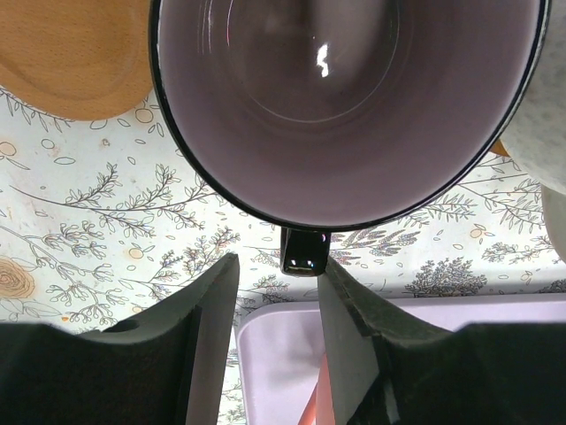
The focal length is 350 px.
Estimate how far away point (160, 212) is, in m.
0.207
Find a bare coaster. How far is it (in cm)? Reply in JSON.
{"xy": [70, 62], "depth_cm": 15.4}
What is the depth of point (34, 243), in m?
0.216
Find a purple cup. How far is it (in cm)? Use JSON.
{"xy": [346, 106], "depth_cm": 16.4}
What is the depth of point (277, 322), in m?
0.260
